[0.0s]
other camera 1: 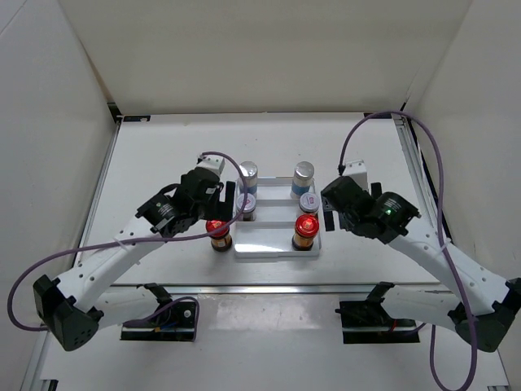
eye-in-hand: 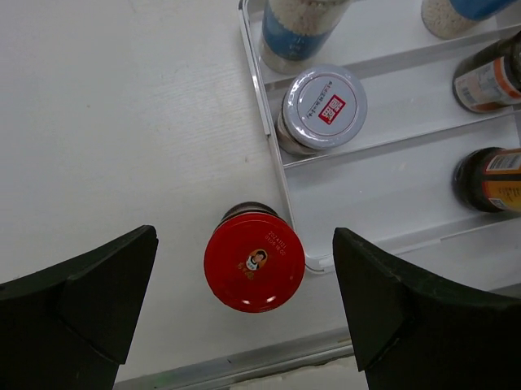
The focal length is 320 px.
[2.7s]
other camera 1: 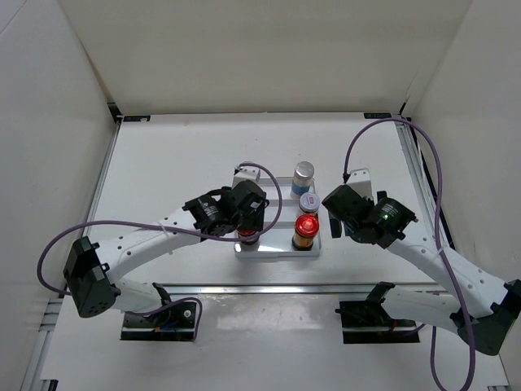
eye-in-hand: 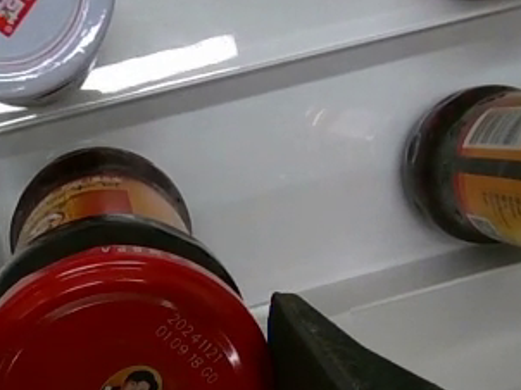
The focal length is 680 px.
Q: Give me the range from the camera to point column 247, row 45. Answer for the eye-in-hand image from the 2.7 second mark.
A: About 29.3 cm.
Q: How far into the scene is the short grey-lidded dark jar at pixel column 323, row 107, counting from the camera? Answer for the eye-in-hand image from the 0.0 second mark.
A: 23.1 cm or so.
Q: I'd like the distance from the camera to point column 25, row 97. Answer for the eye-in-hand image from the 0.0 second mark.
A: That's 32.5 cm.
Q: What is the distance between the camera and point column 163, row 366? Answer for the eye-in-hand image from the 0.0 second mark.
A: It's roughly 34.4 cm from the lens.
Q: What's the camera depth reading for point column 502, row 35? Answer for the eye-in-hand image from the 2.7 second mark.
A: 32.3 cm, roughly.
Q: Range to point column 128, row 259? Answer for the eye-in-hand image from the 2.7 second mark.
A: Somewhere near 12.3 cm.
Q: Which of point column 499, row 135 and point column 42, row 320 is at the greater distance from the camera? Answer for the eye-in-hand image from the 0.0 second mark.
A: It would be point column 499, row 135.
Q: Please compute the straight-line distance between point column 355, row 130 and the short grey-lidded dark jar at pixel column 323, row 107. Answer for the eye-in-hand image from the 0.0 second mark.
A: Somewhere around 3.0 cm.
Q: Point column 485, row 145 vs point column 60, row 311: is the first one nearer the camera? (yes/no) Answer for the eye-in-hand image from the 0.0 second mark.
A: no
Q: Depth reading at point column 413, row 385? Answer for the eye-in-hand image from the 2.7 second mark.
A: Approximately 9.5 cm.
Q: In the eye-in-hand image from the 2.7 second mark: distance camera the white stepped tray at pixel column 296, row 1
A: Depth: 29.7 cm.
